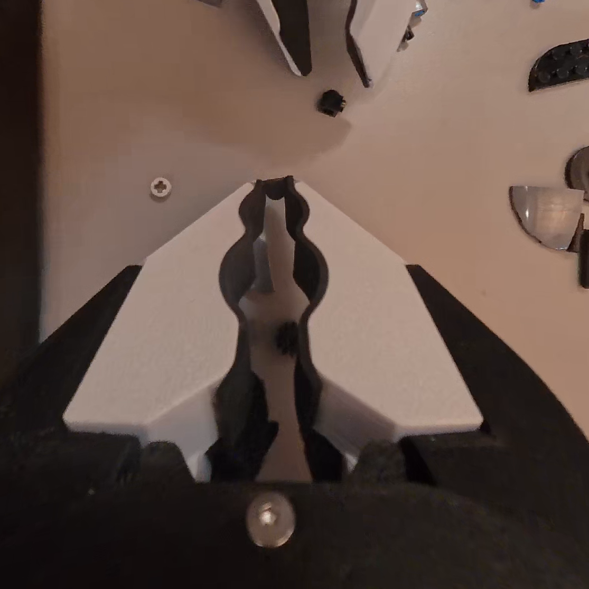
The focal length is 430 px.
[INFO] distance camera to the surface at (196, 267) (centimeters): 9.3
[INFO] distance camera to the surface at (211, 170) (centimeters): 16.2
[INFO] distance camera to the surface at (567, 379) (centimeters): 18.5
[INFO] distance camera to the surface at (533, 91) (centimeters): 16.9
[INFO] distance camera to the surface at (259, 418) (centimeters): 17.4
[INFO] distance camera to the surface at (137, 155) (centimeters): 15.8
